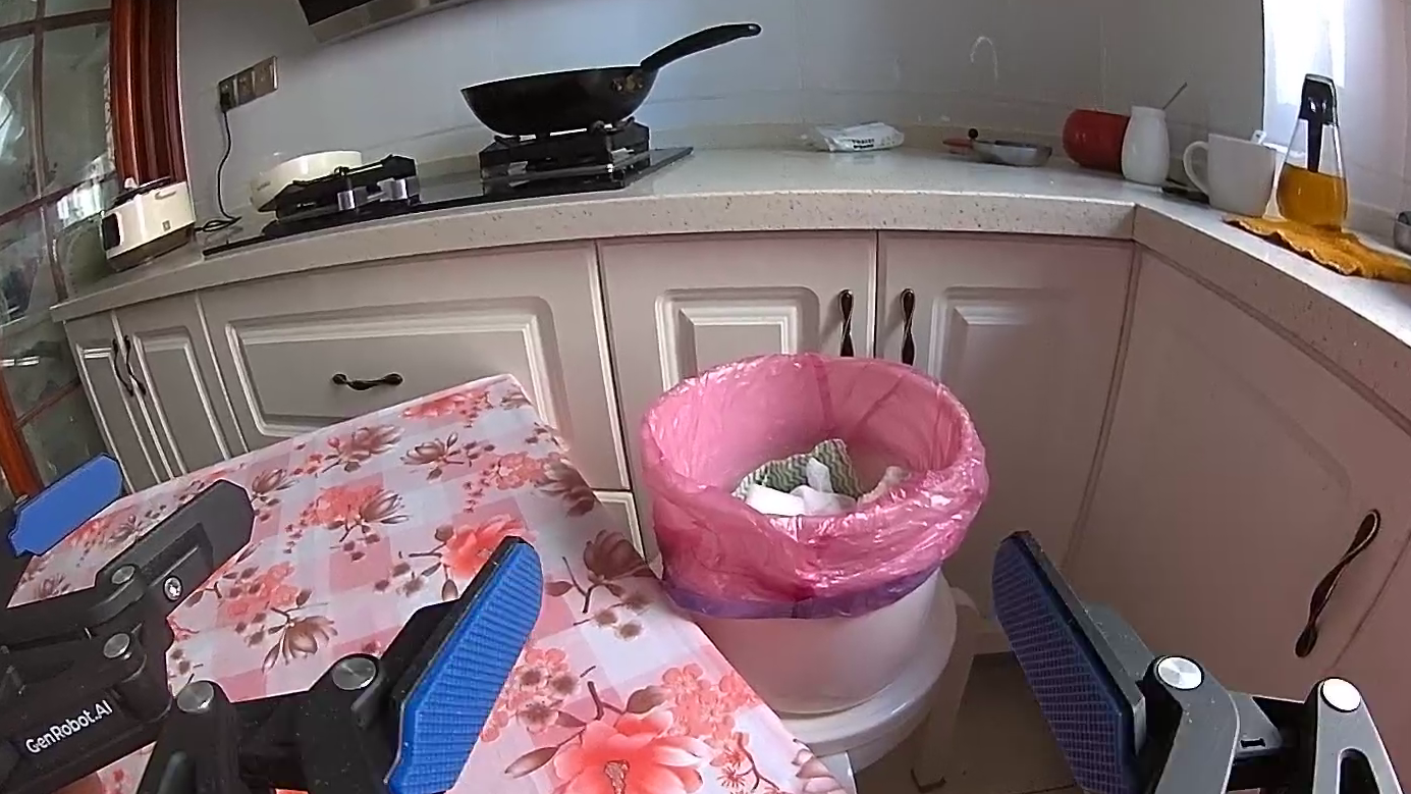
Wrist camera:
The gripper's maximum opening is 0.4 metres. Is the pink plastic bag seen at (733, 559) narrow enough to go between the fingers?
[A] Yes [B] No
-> A
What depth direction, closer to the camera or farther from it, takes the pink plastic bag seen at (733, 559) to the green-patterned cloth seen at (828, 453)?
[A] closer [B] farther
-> B
